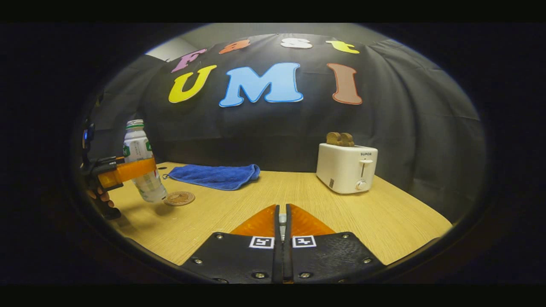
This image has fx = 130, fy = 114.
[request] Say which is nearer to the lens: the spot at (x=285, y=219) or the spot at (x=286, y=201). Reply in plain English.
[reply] The spot at (x=285, y=219).
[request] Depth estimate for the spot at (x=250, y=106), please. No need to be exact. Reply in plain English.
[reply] Close to 0.51 m.
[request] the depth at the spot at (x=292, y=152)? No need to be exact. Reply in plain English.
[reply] I'd say 0.54 m.
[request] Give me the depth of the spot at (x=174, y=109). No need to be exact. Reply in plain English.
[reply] About 0.49 m.
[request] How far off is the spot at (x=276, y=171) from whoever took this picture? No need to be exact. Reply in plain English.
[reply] Close to 0.59 m.
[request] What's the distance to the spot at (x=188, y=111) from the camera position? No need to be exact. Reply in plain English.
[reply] Depth: 0.55 m.
